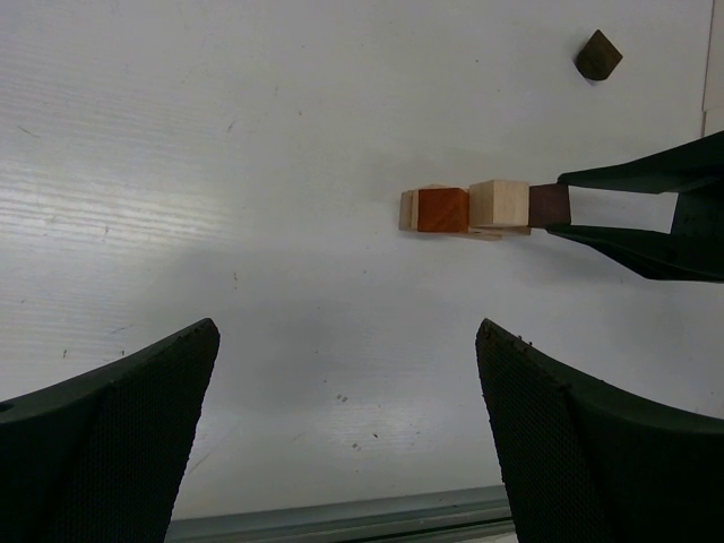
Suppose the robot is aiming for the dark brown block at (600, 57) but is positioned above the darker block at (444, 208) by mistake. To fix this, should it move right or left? right
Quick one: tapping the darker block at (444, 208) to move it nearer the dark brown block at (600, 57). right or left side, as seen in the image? left
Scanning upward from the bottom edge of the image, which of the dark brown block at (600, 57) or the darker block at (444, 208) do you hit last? the dark brown block
